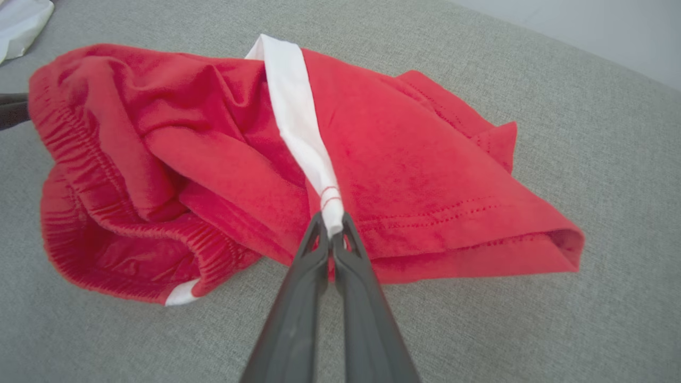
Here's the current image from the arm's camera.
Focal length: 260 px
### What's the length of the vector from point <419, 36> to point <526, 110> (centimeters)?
Roughly 10.0 centimeters.

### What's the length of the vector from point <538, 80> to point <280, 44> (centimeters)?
Roughly 19.1 centimeters.

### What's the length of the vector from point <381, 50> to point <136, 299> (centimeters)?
Roughly 22.0 centimeters.

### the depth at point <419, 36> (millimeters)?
Roughly 209 millimeters.

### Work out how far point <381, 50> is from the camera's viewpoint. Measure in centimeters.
Roughly 20.0 centimeters.

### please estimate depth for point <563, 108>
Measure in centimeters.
Roughly 18.2 centimeters.

